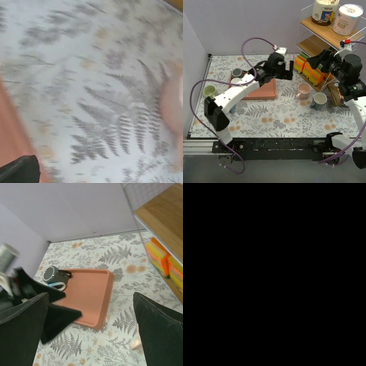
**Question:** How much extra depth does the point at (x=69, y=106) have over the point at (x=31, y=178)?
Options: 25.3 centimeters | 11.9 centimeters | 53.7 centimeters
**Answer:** 25.3 centimeters

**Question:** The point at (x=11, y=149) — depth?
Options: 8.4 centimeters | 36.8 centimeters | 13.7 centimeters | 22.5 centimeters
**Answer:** 36.8 centimeters

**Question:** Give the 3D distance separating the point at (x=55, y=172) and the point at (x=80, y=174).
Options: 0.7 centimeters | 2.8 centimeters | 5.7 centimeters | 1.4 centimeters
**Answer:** 2.8 centimeters

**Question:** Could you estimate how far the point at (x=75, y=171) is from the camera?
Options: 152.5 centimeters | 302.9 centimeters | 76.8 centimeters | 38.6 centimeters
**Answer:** 38.6 centimeters

